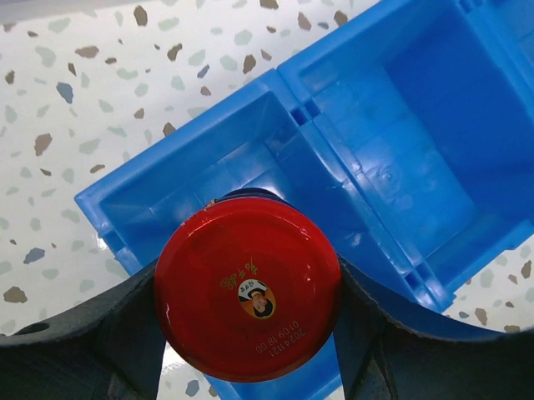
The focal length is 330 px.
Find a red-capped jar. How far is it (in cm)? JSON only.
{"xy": [247, 278], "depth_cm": 10.8}
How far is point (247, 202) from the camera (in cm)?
10.7
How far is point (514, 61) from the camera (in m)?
0.238
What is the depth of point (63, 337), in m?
0.063
